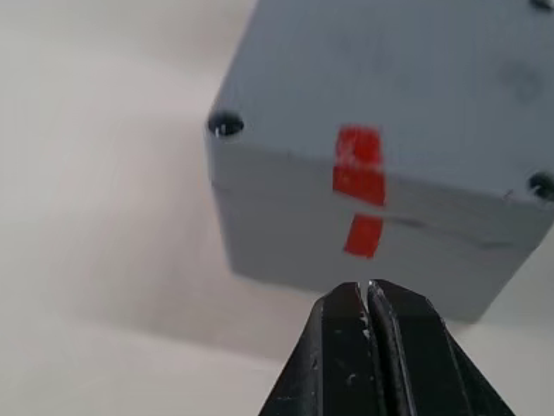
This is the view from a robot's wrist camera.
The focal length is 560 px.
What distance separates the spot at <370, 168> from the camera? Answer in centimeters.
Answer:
~10.9 centimeters.
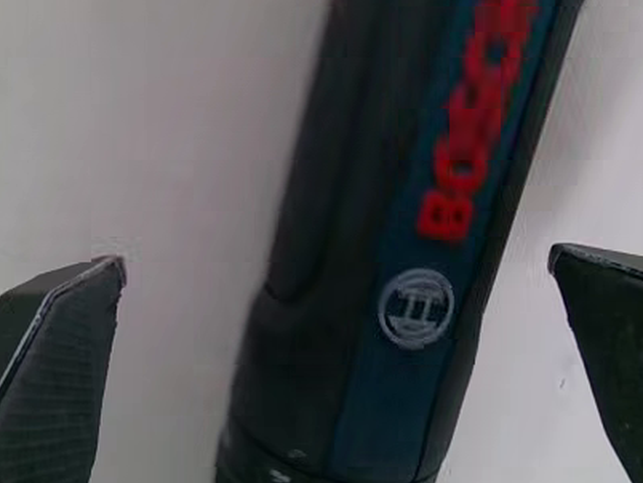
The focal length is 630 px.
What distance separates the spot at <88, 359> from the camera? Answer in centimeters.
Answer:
~8.7 centimeters.
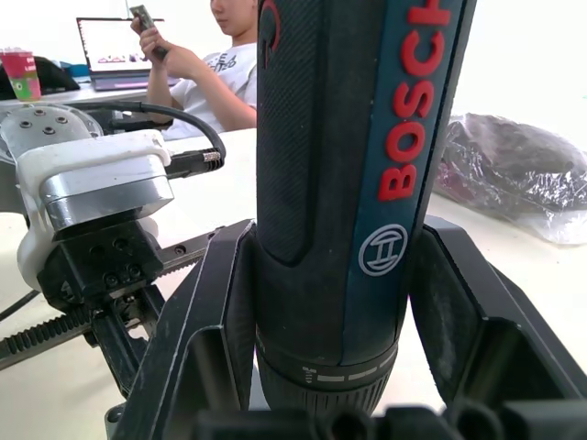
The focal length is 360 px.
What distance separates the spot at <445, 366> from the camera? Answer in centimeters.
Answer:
~6.8 centimeters.
